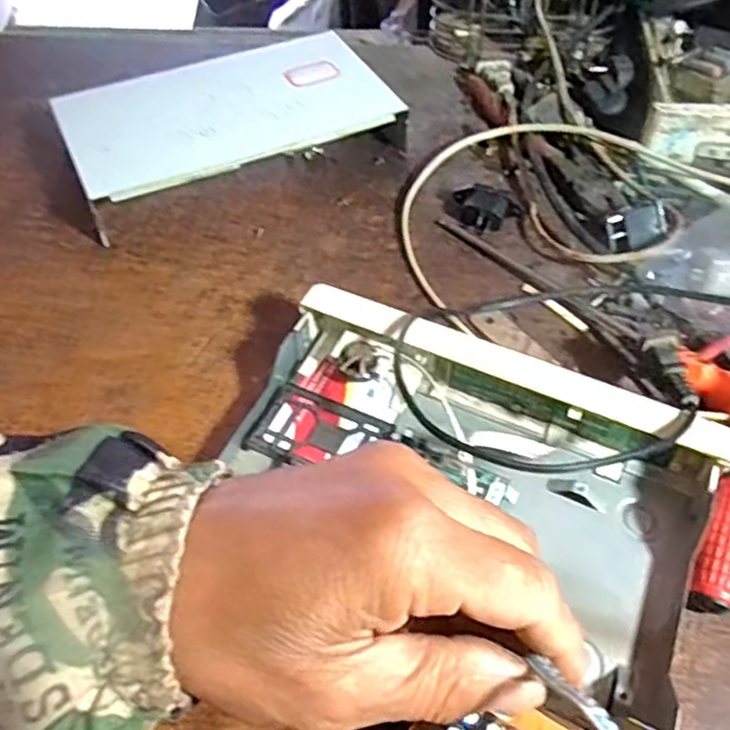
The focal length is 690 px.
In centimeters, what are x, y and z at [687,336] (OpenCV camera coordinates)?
(18.6, -1.6, 39.7)

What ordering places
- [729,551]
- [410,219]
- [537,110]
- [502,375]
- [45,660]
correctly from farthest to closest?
[537,110], [410,219], [502,375], [729,551], [45,660]

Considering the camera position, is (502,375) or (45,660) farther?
(502,375)

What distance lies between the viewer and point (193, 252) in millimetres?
448

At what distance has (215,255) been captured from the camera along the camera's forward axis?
446mm

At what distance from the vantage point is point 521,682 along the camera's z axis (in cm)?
19.7

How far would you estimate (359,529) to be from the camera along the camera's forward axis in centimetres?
17.8

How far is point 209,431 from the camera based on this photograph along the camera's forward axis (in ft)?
1.20

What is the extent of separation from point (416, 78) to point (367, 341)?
31.3cm

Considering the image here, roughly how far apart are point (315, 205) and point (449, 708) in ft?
1.18

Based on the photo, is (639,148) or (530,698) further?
(639,148)

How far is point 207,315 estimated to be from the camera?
0.42 m

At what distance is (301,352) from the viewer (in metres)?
0.38

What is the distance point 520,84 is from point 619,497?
353mm

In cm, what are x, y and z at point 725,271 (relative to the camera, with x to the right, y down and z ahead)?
(20.5, -5.3, 39.1)

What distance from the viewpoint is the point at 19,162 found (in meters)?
0.51

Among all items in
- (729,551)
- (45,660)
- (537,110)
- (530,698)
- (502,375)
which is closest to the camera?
(45,660)

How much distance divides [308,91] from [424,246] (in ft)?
0.52

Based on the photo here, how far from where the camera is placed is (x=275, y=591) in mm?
178

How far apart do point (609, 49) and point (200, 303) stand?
1.334ft

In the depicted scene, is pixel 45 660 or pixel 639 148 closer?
pixel 45 660

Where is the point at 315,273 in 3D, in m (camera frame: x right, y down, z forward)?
(-0.032, -0.059, 0.440)

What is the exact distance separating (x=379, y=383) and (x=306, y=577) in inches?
7.68
